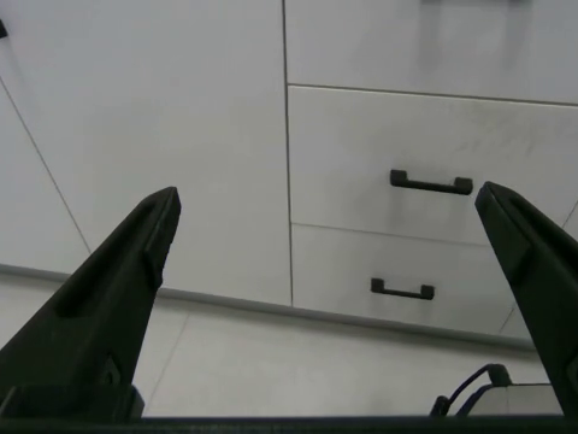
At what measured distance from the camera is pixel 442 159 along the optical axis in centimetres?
47.3

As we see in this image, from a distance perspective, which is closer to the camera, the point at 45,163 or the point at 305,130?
the point at 305,130

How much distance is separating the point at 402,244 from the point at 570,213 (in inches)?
8.38

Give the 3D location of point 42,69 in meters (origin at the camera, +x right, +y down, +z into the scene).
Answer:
(-0.312, -0.187, 0.511)

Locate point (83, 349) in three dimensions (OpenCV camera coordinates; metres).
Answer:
(-0.037, 0.024, 0.072)

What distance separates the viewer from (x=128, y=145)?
0.56m

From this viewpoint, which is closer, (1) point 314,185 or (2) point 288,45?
(2) point 288,45

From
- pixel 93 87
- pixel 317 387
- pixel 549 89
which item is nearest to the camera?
pixel 549 89

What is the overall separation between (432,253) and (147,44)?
461mm

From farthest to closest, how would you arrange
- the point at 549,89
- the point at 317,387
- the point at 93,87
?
the point at 317,387, the point at 93,87, the point at 549,89

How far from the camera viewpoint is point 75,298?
0.277 feet

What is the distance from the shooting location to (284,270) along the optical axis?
2.146ft

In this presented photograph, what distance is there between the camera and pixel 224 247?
649 mm

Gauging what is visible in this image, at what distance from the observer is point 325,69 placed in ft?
1.43

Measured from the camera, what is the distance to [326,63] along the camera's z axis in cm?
43.0

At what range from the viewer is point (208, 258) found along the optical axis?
67.4 cm

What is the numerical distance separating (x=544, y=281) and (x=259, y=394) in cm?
67.7

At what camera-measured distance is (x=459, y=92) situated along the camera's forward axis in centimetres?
42.0

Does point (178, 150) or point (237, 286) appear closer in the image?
point (178, 150)

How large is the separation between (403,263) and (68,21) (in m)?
0.53

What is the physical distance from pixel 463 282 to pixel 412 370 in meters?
0.22

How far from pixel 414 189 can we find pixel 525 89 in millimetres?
165

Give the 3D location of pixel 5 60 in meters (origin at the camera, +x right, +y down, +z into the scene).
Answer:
(-0.361, -0.199, 0.516)
